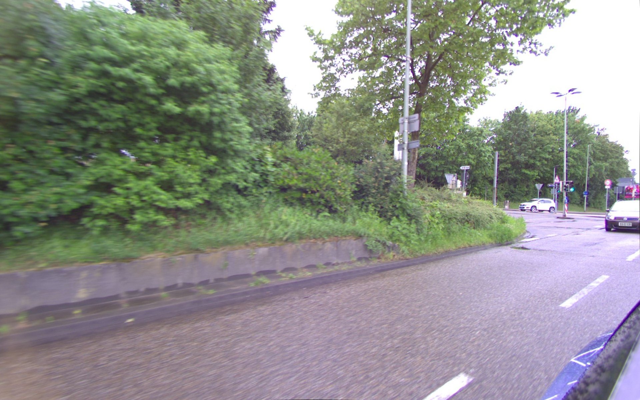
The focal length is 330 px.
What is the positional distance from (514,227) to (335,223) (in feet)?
31.7

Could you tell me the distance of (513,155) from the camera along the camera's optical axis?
166ft

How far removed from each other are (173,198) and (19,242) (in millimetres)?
1970

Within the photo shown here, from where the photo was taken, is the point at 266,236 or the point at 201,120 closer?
the point at 201,120

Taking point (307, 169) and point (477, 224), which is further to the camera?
point (477, 224)

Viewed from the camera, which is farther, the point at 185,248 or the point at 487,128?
the point at 487,128

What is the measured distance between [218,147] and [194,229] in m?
1.43

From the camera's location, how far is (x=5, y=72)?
371 centimetres

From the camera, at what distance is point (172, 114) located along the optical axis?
5077mm

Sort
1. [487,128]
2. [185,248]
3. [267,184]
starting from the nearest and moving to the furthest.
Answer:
[185,248], [267,184], [487,128]

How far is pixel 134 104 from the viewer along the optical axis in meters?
4.61

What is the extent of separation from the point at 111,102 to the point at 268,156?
11.8ft

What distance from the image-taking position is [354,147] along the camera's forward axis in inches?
417

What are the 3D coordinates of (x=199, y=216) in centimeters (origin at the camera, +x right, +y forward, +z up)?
(-219, 624, -37)

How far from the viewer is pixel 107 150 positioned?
4.79m

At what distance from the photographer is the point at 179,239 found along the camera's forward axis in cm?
524

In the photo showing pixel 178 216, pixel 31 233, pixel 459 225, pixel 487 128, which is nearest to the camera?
pixel 31 233

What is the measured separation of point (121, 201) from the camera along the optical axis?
15.1 ft

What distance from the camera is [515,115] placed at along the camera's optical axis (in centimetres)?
5209

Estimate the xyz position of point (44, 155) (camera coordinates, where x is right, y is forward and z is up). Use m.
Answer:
(-3.37, 4.12, 0.49)

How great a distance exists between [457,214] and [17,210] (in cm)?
1055

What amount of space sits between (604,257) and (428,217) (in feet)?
14.8

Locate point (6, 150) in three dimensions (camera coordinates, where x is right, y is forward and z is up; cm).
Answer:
(-353, 379, 50)
